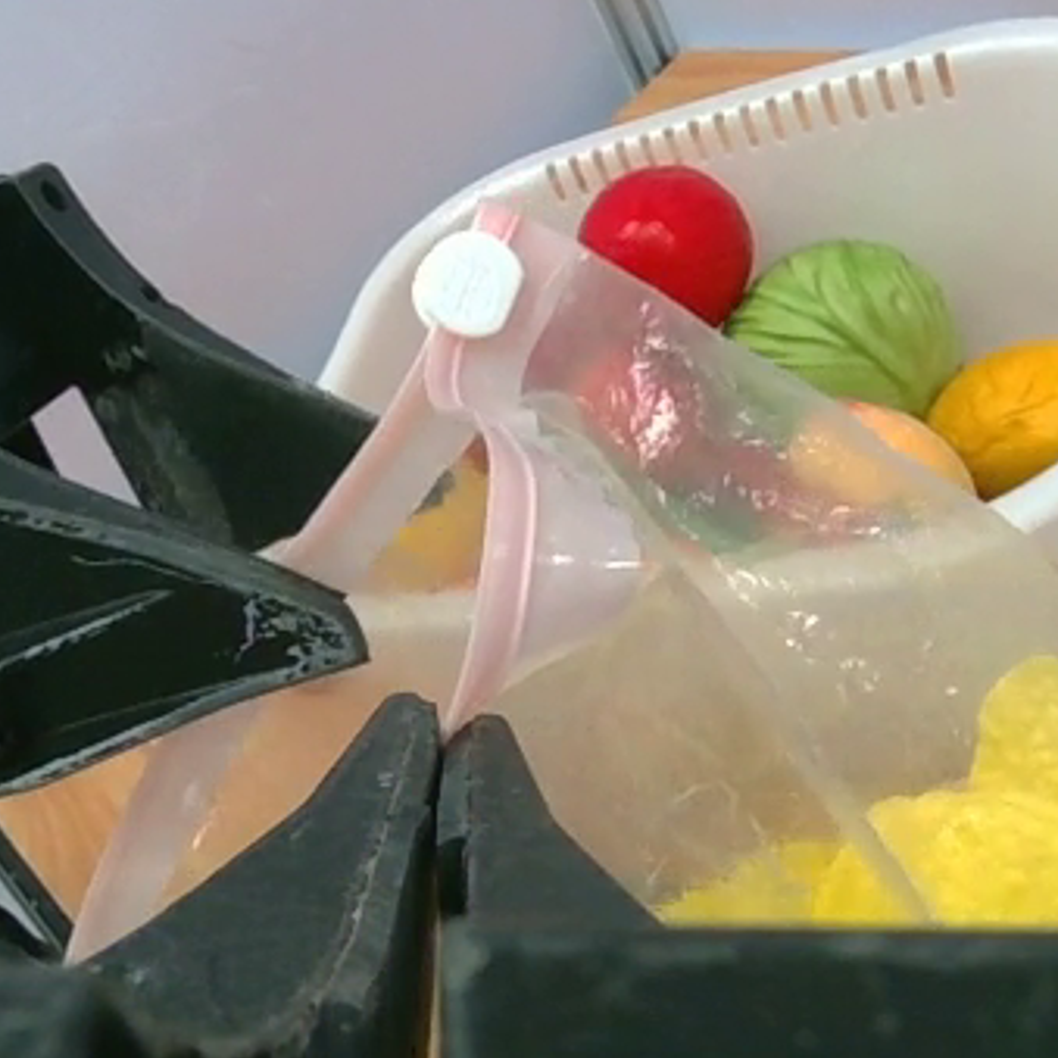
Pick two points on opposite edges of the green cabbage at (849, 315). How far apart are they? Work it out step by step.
Actual size ≈ 8.7 cm
Edges: (770, 268), (950, 375)
Size in the image = √((950 − 770)² + (375 − 268)²) = 209 px
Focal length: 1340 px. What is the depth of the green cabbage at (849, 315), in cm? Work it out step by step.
Distance = focal length × actual size ÷ size in the image = 1340 × 8.7 ÷ 209 = 55.8 cm
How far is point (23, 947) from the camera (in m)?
0.574
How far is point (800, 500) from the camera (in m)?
0.203
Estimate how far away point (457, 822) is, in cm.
10.7
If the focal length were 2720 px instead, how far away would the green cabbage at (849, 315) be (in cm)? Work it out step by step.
Distance = focal length × actual size ÷ size in the image = 2720 × 8.7 ÷ 209 = 113.2 cm
